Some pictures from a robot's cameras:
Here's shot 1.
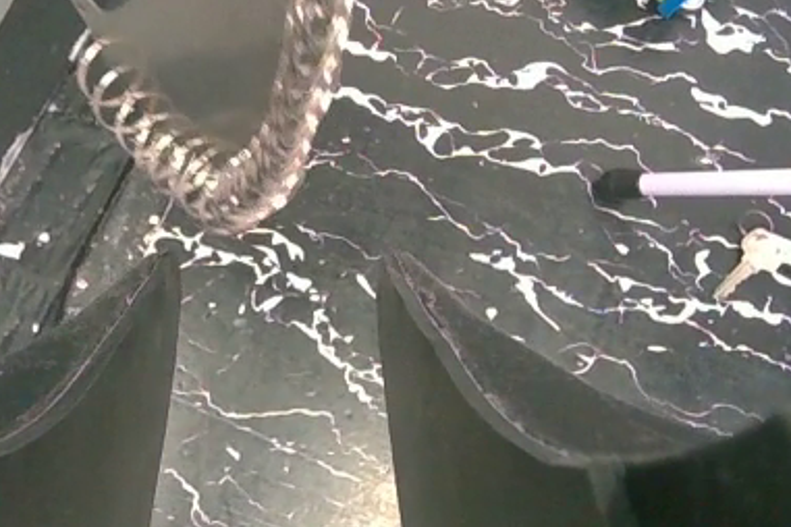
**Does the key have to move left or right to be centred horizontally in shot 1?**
left

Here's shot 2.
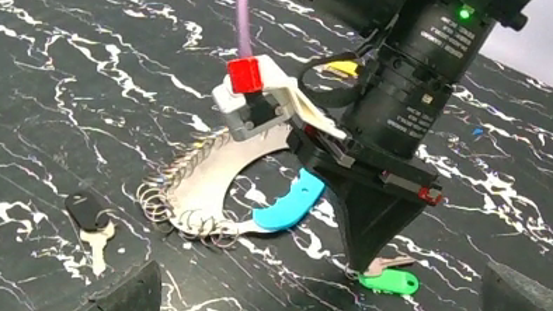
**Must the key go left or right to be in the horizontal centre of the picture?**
right

